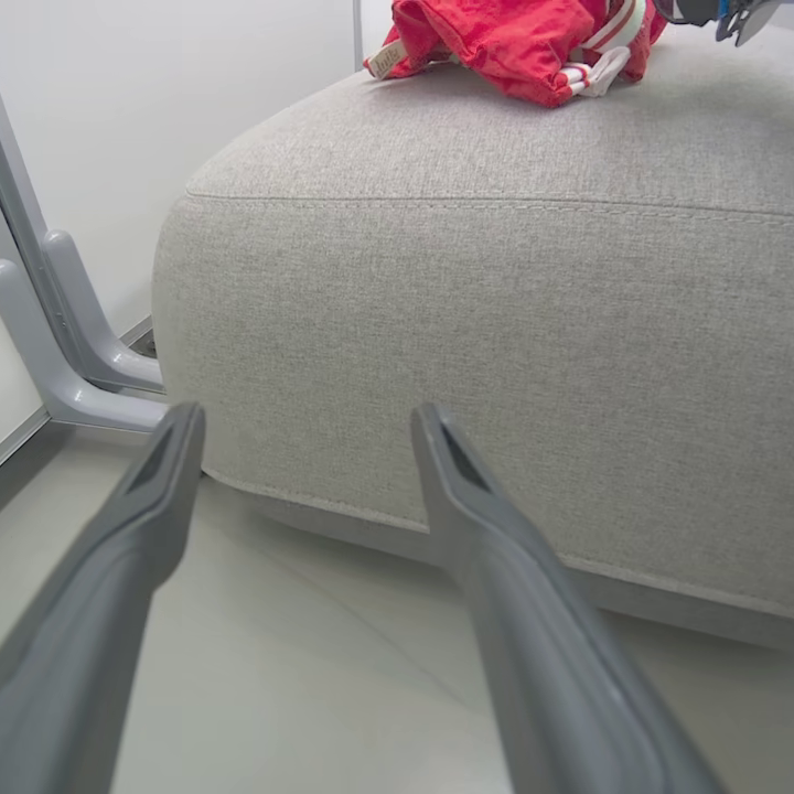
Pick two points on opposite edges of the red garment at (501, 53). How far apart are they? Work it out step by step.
Physical span ~ 16.4 cm
Endpoints: (390, 53), (648, 53)
Span in the image = 648 - 390 = 258 px
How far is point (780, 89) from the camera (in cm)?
27.9
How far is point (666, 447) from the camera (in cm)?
26.9
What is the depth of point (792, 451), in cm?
24.6
